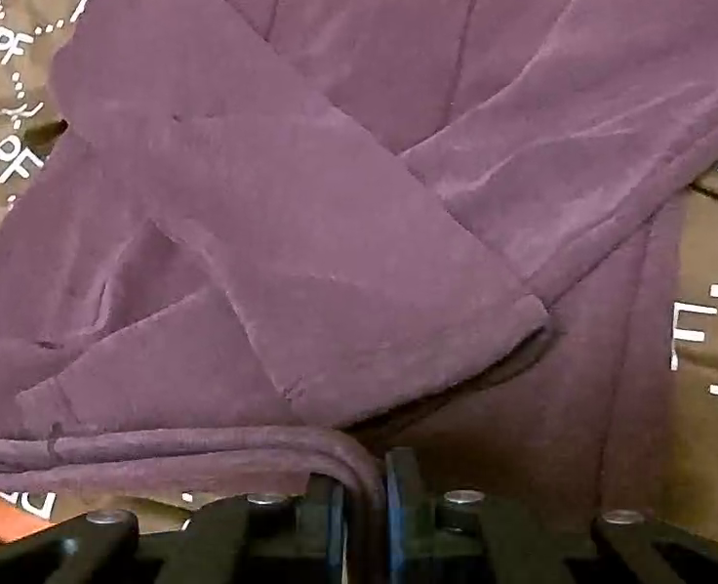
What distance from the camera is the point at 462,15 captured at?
12.96 inches

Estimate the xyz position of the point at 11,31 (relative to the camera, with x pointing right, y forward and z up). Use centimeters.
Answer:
(-25.6, 47.0, 19.1)

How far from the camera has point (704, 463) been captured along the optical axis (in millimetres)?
184

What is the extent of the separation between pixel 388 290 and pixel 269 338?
0.04 metres

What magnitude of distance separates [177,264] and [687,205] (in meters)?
0.21

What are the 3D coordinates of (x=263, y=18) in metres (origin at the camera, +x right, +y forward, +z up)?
(-0.053, 0.387, 0.153)

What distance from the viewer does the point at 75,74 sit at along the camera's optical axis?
0.41 meters

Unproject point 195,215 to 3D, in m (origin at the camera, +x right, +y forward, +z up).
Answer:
(-0.073, 0.321, 0.034)

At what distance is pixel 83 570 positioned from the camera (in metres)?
0.07

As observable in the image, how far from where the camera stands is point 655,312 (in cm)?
21.0

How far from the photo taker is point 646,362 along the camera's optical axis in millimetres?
203

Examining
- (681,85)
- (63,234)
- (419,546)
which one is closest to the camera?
(419,546)

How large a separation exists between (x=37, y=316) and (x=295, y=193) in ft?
0.46

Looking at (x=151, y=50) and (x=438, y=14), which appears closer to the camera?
(x=438, y=14)

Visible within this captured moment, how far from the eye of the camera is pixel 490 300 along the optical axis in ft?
0.79

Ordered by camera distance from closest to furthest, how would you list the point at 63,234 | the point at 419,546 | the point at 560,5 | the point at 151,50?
the point at 419,546, the point at 560,5, the point at 63,234, the point at 151,50

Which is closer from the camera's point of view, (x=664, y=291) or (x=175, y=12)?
(x=664, y=291)

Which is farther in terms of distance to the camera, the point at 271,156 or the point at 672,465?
the point at 271,156

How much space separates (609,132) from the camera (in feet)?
0.85

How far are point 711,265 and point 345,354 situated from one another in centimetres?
12.5

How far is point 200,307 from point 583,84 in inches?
6.94

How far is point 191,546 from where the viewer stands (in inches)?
3.23

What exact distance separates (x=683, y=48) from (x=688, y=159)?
0.06 meters
